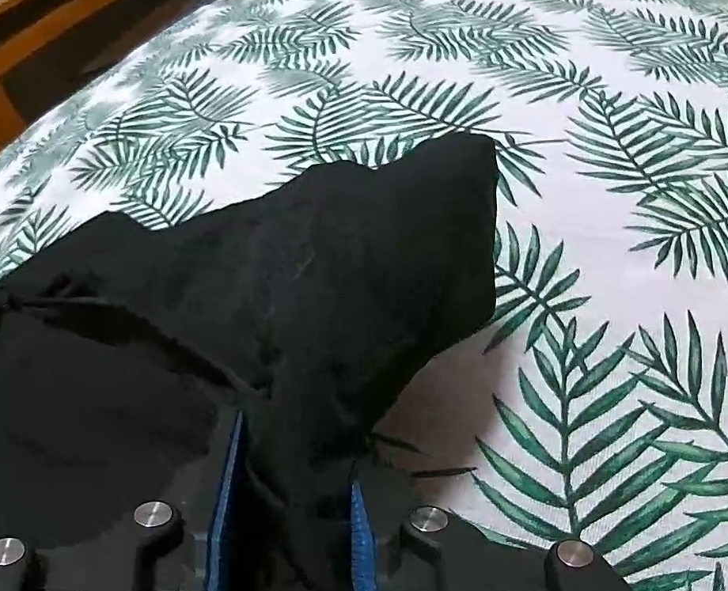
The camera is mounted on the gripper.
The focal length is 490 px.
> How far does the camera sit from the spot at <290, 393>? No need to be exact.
About 0.12 metres.
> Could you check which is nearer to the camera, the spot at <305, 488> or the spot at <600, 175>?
The spot at <305, 488> is the nearer one.
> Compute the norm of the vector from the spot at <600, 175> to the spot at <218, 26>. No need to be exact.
Best guess: 0.63 metres.
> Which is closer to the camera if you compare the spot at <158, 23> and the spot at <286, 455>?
The spot at <286, 455>, I think.
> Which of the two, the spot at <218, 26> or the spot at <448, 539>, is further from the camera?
The farther one is the spot at <218, 26>.
